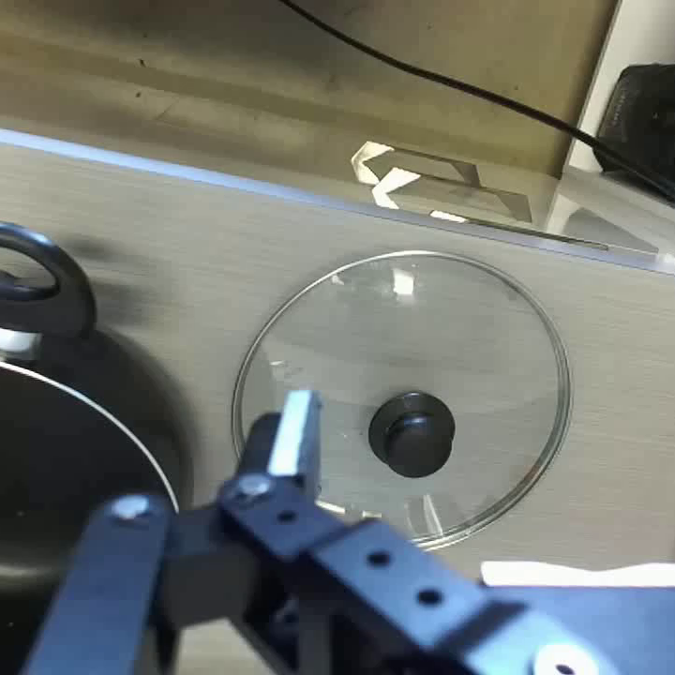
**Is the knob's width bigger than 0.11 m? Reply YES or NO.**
NO

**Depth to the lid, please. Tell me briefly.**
The depth at the lid is 0.483 m.

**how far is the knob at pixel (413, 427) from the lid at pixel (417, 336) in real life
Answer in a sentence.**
The distance from the lid at pixel (417, 336) to the knob at pixel (413, 427) is 0.064 m.

